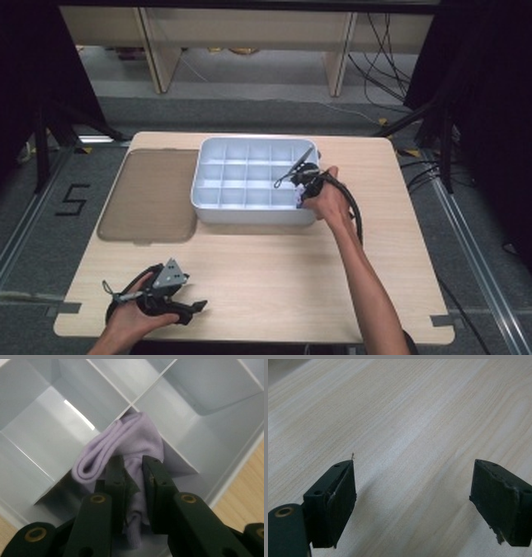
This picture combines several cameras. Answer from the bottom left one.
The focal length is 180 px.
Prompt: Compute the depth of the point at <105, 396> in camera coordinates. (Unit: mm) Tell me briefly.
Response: The depth is 117 mm.

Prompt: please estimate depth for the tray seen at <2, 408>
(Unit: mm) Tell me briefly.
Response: Close to 110 mm.

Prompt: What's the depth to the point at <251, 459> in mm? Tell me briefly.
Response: 195 mm, roughly.

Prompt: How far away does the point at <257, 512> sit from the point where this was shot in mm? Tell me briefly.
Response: About 193 mm.

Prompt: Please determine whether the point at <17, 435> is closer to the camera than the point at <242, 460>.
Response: no

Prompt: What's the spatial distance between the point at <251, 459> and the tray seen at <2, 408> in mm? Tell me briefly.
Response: It comes to 226 mm.

